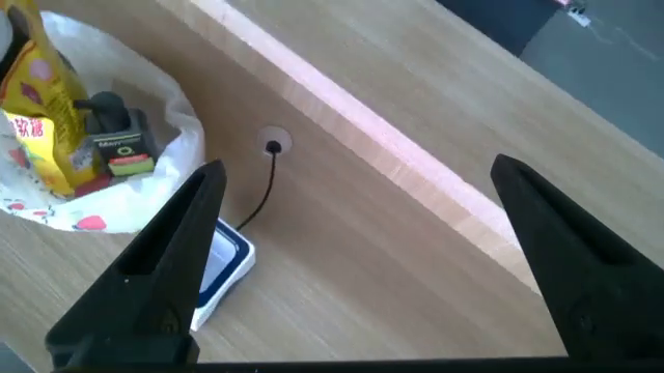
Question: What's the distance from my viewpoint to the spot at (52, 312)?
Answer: 37.2 cm

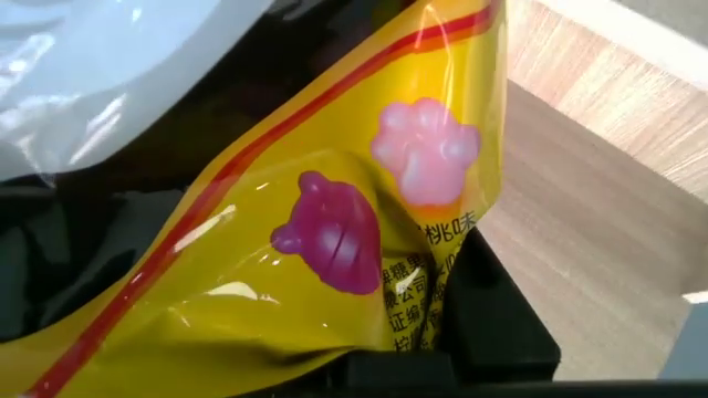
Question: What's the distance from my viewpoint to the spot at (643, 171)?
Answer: 49.5 cm

